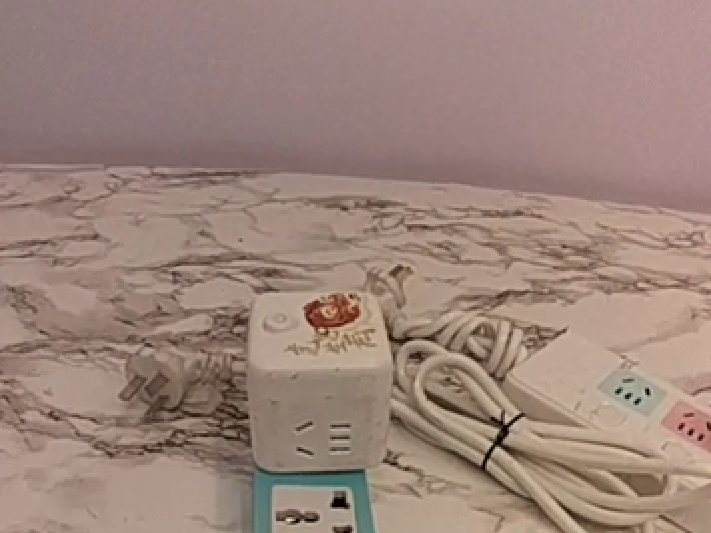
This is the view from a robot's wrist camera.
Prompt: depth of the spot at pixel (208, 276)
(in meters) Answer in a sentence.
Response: The estimated depth of the spot at pixel (208, 276) from the camera is 0.476m.

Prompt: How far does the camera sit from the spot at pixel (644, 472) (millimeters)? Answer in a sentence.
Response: The range from the camera to the spot at pixel (644, 472) is 290mm.

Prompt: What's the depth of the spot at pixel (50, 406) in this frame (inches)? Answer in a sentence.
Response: Measured from the camera, the spot at pixel (50, 406) is 13.2in away.

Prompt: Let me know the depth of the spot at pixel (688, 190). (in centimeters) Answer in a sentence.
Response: The z-distance from the camera to the spot at pixel (688, 190) is 78.3cm.

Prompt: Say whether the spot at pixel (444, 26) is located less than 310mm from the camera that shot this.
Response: no

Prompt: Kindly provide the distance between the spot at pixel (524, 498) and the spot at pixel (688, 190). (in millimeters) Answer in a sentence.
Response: Going straight from the spot at pixel (524, 498) to the spot at pixel (688, 190) covers 616mm.

